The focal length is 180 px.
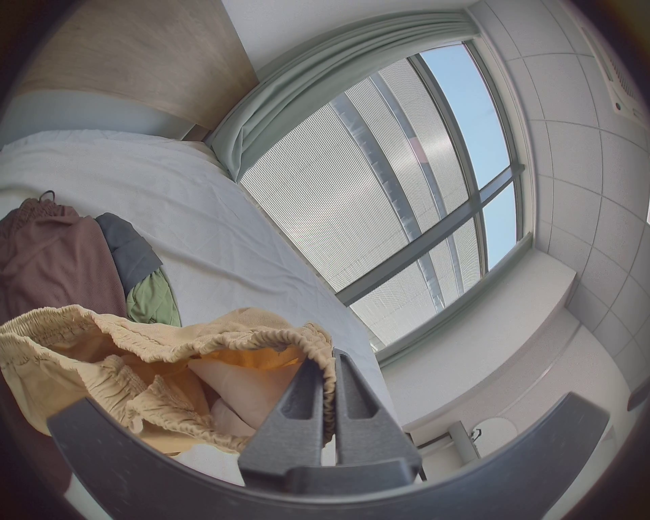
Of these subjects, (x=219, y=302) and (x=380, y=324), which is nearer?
(x=219, y=302)

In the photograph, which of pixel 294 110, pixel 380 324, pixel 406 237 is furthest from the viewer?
pixel 380 324

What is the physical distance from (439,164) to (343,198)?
2.992ft

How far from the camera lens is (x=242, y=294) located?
0.48 metres

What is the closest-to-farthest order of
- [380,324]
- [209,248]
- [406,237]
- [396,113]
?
1. [209,248]
2. [396,113]
3. [406,237]
4. [380,324]

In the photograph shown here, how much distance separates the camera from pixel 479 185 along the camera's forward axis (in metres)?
1.32

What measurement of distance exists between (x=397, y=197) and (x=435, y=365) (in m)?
1.78

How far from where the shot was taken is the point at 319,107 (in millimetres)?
791

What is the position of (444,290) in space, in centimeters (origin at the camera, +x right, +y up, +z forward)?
(136.9, -34.5, 175.2)

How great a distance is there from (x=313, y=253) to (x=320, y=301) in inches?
17.93

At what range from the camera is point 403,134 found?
1041 millimetres

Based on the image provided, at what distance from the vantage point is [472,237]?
152.5cm

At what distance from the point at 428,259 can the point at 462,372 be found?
1.27m

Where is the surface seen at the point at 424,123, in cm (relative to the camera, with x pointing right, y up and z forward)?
(76.5, 104.6, 101.6)

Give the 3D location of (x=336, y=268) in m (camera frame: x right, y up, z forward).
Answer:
(0.099, -0.066, 1.485)

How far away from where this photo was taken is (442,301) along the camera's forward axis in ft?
5.97

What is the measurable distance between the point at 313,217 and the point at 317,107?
0.71 metres

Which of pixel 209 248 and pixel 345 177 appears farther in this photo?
pixel 345 177

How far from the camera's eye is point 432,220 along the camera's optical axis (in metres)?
1.45

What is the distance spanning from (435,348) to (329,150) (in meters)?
2.19

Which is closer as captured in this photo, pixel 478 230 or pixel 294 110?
pixel 294 110

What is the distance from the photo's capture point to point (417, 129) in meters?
1.03

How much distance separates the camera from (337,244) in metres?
1.37
